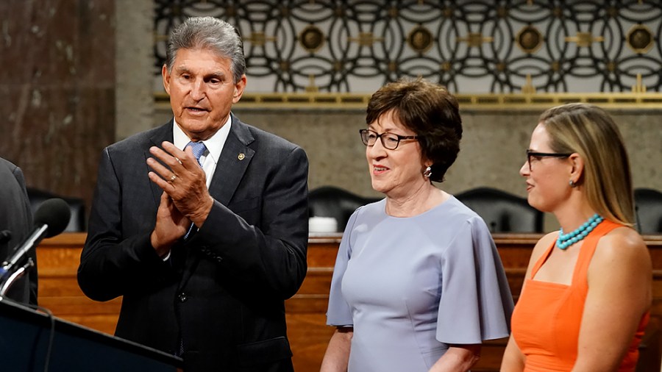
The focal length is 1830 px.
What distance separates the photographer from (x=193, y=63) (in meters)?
4.38

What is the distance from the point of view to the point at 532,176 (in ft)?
13.3

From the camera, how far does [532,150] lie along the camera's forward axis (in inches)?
160

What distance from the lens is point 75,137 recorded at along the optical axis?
1310cm

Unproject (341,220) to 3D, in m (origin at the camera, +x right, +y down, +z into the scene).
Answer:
(0.06, 0.20, 10.49)

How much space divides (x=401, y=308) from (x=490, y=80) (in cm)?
1063

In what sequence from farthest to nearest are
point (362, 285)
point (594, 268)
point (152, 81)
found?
point (152, 81), point (362, 285), point (594, 268)

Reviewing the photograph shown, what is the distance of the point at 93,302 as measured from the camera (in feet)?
25.4

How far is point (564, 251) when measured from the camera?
4078 millimetres

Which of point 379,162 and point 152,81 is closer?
point 379,162

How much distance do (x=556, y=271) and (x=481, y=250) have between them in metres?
0.41

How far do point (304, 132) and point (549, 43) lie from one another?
211cm

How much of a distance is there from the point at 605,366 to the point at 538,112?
1115 cm

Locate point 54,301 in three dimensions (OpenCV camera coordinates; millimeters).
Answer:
(-1183, 496, 7847)

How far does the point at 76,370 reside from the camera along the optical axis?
3094mm

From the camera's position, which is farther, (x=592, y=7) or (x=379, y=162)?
(x=592, y=7)

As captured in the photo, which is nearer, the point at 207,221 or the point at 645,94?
the point at 207,221

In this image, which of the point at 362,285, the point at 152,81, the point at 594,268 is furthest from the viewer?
the point at 152,81

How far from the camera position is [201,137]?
4.53m

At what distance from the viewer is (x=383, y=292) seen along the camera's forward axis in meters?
4.43

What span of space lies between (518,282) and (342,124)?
7.03 metres

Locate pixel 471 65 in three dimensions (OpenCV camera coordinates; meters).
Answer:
(1.14, -0.97, 14.81)

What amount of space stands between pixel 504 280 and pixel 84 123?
8962mm
